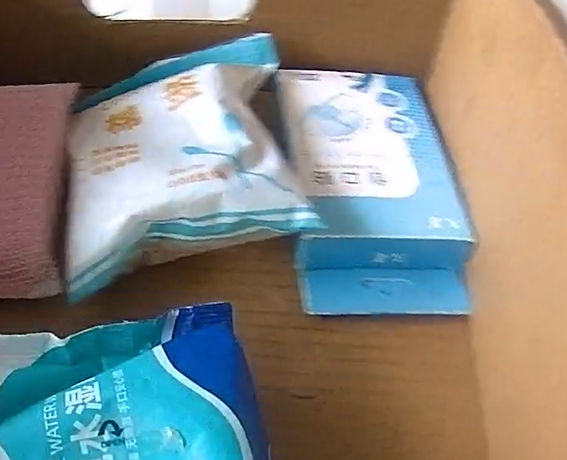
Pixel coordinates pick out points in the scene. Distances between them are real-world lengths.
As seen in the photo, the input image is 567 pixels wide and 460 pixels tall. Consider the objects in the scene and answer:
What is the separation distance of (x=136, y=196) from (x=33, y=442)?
10.9cm

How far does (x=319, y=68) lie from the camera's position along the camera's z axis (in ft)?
1.043

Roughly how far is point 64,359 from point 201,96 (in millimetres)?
142

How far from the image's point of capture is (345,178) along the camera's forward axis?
264mm

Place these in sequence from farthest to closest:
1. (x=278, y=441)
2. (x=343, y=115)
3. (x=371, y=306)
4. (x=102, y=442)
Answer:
(x=343, y=115), (x=371, y=306), (x=278, y=441), (x=102, y=442)

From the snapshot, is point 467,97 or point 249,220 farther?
point 467,97

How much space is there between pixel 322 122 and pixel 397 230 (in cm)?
6.8

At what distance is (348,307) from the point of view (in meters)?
0.245

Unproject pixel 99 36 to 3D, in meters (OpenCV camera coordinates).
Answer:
(-0.088, -0.101, 0.298)

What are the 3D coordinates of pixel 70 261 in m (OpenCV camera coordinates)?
(-0.078, 0.010, 0.222)

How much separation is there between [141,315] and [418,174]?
0.433 feet

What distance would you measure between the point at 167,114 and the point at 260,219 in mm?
72

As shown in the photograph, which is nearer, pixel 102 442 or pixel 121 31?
pixel 102 442

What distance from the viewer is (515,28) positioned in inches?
8.80

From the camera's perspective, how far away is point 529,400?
0.191 meters

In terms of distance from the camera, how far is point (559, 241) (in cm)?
18.8

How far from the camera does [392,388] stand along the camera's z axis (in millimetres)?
229

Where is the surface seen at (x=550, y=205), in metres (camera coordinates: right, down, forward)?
(0.088, -0.012, 0.195)

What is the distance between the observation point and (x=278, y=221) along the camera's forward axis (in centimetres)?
22.3

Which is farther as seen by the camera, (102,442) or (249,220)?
(249,220)

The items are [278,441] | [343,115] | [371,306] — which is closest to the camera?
[278,441]

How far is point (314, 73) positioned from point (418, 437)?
7.16 inches

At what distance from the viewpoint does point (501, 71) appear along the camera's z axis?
235mm
